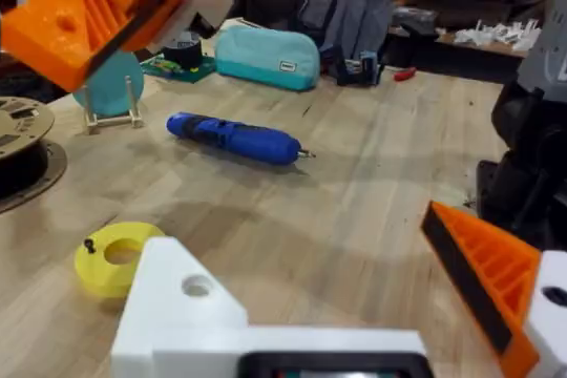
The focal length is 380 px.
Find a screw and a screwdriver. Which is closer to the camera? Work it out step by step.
Screw: pixel (88, 245), depth ~ 36.4 cm
Screwdriver: pixel (232, 139), depth ~ 53.1 cm
Comparison: 36.4 < 53.1
Closer: screw
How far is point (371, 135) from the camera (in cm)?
61.4
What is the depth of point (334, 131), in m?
0.621
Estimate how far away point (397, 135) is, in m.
0.616
